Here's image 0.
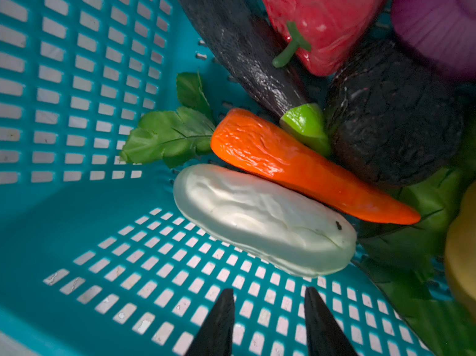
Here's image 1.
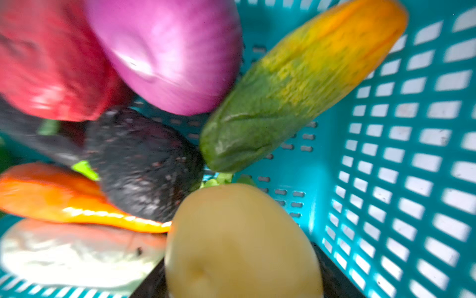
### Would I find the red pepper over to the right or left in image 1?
Left

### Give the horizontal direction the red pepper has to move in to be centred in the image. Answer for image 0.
Left

